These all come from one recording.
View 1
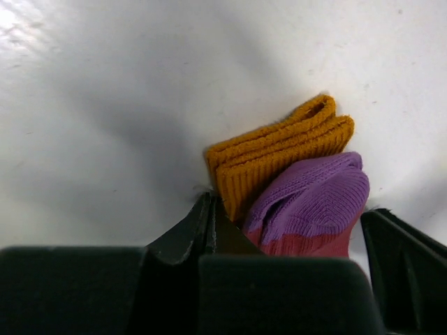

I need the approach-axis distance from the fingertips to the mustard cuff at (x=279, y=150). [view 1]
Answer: 0.012 m
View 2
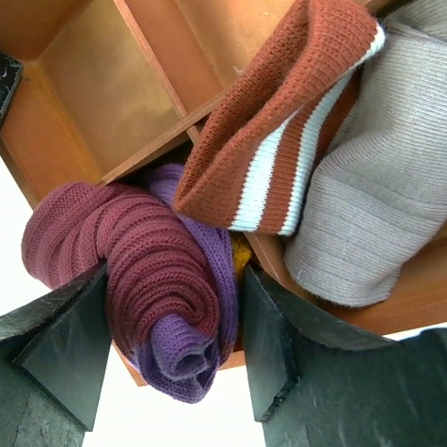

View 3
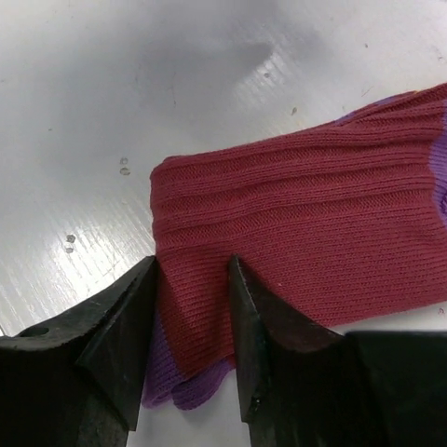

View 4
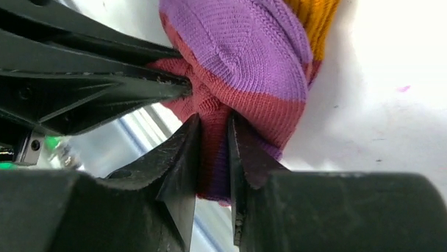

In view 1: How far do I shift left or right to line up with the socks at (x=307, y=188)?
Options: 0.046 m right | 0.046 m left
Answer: 0.046 m right
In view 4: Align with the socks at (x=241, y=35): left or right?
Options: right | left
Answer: right
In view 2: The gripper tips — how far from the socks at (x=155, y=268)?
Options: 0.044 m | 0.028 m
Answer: 0.028 m
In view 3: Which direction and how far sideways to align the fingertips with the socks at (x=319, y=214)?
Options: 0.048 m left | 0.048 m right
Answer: 0.048 m right
